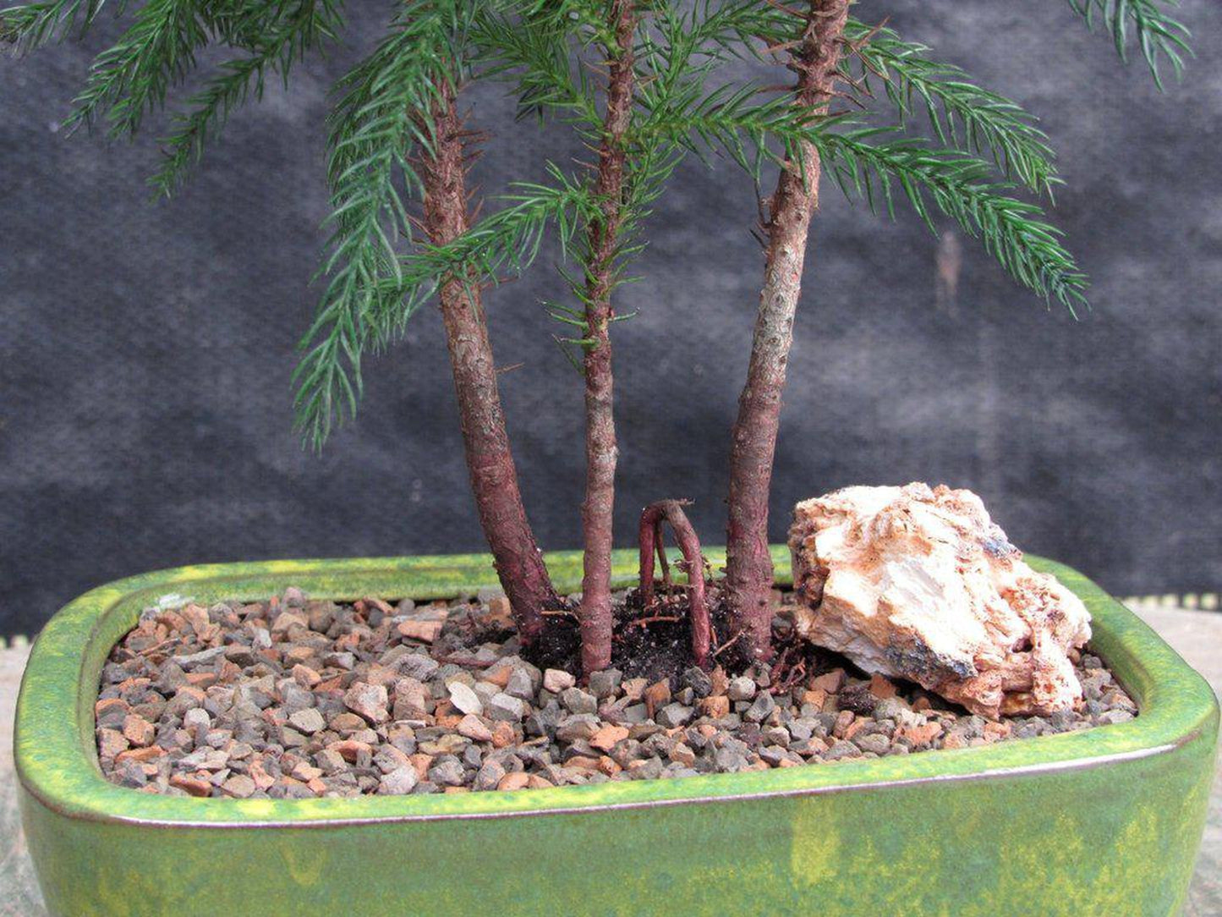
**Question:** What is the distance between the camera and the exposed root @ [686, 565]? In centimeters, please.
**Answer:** 40.3

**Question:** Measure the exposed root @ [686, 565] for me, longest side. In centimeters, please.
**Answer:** 2.9

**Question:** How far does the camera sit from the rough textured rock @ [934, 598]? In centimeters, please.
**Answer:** 40.2

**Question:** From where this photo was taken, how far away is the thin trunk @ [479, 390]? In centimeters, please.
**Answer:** 41.7

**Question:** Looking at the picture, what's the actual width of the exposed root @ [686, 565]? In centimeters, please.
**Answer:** 1.1

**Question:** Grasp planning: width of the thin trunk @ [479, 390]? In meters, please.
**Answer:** 0.007

